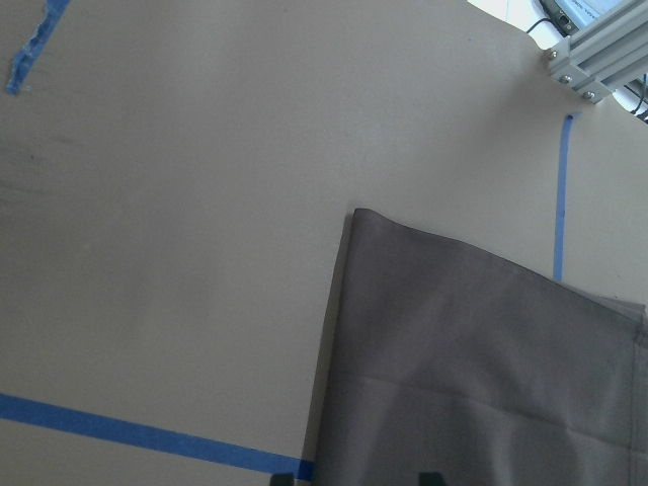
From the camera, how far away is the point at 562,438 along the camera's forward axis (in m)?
0.347

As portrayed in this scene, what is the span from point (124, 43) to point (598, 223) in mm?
410

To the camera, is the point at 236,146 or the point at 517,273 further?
the point at 517,273

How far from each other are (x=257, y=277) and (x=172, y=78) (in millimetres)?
130

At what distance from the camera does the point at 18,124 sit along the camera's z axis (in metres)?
0.240

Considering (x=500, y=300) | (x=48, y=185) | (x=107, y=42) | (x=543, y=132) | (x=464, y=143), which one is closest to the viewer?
(x=48, y=185)

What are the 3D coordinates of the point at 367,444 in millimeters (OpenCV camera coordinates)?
(25, 118, 279)

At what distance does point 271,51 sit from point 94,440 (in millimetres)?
254

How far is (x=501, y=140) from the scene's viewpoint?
39.8 cm

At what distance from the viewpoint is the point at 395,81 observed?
36.0cm

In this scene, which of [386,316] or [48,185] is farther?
[386,316]

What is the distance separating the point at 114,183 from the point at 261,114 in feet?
0.332

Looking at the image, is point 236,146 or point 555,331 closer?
point 236,146

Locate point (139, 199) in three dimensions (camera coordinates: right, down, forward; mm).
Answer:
(-101, -25, 257)

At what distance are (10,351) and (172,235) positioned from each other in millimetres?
93

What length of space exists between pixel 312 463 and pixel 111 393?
11.4 centimetres

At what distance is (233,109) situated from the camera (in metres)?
0.295

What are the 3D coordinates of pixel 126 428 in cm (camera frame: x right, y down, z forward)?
(-9.6, 8.9, 22.9)

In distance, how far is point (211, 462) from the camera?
0.792 feet

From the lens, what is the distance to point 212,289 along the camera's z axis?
263 mm

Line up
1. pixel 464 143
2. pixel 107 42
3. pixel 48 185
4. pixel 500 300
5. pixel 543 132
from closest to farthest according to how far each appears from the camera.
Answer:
pixel 48 185 < pixel 107 42 < pixel 500 300 < pixel 464 143 < pixel 543 132

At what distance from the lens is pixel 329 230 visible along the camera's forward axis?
305 millimetres

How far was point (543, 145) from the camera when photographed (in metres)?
0.420
